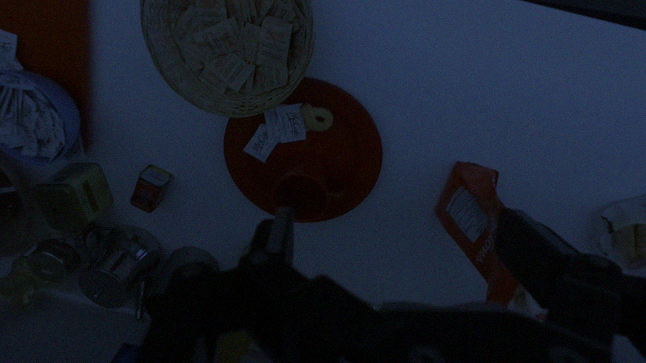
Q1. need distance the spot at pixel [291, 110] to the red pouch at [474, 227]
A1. 32.5 centimeters.

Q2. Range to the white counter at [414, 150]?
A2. 60.8 centimeters.

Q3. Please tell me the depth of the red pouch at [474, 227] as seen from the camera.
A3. 54.0 centimeters.

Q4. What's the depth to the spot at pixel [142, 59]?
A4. 57.9 centimeters.

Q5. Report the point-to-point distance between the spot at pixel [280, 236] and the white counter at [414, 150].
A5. 51.0 centimeters.

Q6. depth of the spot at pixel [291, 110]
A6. 57.9 centimeters.

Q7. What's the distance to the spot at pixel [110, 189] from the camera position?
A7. 71.3 centimeters.

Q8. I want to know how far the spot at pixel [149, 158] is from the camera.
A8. 66.8 centimeters.

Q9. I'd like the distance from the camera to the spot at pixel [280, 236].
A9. 13.1 centimeters.

